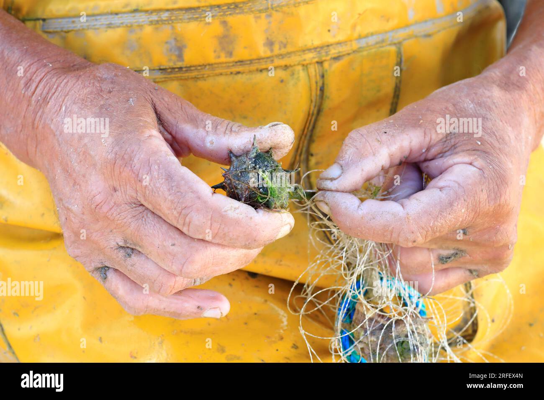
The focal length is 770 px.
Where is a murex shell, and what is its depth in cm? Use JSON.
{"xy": [257, 179], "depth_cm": 45.1}
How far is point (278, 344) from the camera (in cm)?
58.5
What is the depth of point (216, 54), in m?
0.53
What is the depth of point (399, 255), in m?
0.53
